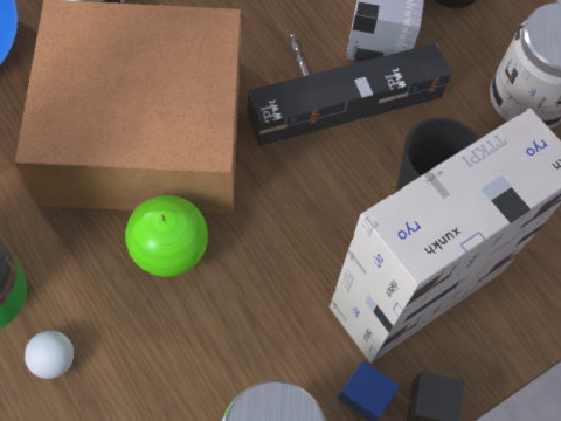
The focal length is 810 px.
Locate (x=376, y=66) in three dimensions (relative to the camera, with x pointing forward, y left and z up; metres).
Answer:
(0.793, -0.094, 0.140)

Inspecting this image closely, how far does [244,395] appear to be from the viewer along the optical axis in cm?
57.4

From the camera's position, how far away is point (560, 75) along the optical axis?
734mm

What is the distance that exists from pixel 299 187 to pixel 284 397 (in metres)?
0.258

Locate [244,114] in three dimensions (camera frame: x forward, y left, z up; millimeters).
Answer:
(813, 36, 96)

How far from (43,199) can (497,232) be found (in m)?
0.413

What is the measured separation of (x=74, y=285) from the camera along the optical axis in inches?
28.67

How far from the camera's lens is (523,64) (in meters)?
0.749

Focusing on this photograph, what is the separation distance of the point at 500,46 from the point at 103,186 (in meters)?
0.443

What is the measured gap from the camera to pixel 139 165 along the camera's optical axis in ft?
2.251

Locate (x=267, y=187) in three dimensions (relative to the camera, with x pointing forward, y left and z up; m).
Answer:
(0.780, 0.013, 0.022)

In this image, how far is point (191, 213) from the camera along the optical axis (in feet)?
2.296

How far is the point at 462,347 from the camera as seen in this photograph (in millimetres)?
722

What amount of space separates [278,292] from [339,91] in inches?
7.92

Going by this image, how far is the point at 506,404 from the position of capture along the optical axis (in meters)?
1.519

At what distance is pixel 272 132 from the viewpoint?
782 mm
